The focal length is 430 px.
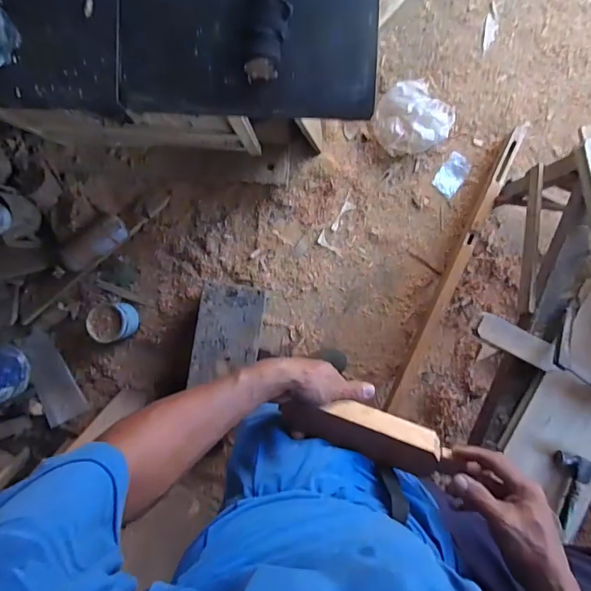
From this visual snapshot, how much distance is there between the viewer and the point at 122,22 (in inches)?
19.38

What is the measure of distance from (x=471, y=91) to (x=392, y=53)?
0.283 m

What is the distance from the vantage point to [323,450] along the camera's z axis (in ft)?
1.591

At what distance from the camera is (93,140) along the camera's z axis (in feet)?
3.981

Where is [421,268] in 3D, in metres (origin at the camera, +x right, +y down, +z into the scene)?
(0.401, -0.087, 1.352)

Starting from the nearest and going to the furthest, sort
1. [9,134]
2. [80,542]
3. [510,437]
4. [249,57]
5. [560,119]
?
1. [80,542]
2. [249,57]
3. [510,437]
4. [9,134]
5. [560,119]

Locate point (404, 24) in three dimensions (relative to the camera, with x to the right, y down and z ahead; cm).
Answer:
(34.7, -85.9, 134.8)

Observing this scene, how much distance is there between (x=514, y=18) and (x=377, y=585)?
166.1cm

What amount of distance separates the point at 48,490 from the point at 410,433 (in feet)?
1.229

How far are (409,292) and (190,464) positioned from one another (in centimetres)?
107.2

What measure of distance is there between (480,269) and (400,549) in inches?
45.22

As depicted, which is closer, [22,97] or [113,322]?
[22,97]

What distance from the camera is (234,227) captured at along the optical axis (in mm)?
1351

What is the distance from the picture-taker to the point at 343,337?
4.445ft

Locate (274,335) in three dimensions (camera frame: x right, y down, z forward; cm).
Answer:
(-6.8, 12.7, 134.5)

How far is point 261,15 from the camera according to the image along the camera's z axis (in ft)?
1.542

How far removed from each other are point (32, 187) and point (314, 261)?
33.55 inches

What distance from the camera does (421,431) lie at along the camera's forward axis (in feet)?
1.627

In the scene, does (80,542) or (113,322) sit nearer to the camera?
(80,542)

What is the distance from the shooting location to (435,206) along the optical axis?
1.362 m

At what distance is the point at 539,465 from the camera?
0.847 m

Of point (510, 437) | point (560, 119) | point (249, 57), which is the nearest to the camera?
point (249, 57)

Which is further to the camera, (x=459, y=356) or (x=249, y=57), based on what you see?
(x=459, y=356)
